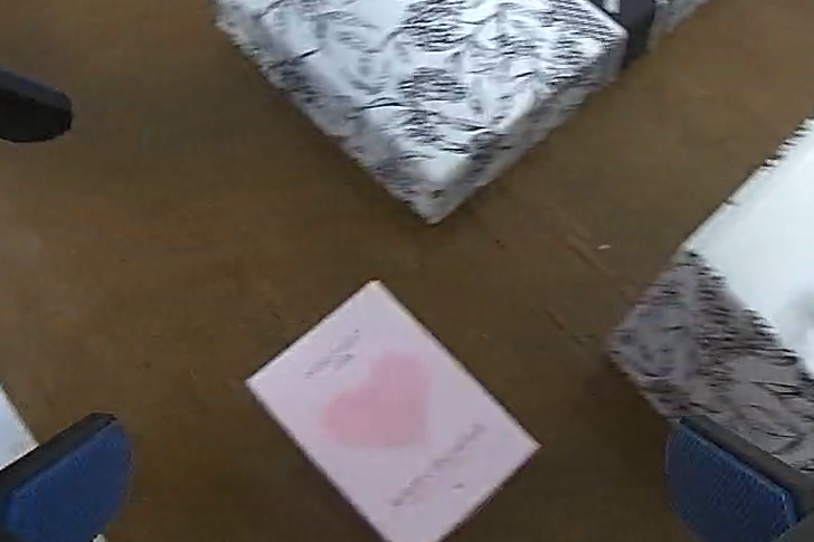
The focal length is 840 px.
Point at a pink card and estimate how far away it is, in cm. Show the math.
Position in the image: (391, 417)
Opposite edges: (311, 328), (477, 511)
Apparent span = √((477 − 311)² + (511 − 328)²) = 247 px
Real span ≈ 9.5 cm
Distance from the camera = focal length × real span ÷ apparent span = 840 × 9.5 ÷ 247 = 32.3 cm
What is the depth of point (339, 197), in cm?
37.1
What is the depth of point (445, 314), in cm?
34.6
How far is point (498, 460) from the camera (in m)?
0.301
